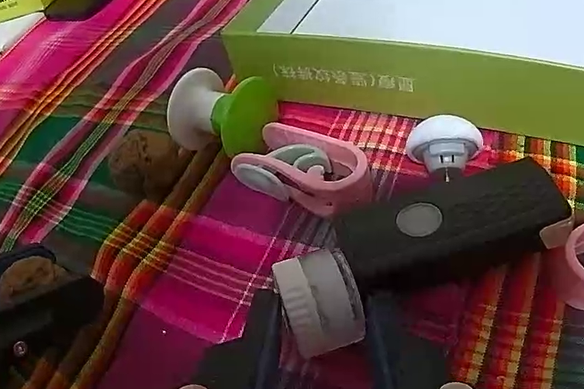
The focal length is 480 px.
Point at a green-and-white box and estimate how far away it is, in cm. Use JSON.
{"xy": [576, 37], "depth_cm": 20.5}
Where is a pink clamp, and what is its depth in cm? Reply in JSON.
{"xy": [313, 170], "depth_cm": 15.7}
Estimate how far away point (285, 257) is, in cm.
15.5
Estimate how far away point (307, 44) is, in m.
0.18
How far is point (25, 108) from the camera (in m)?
0.26
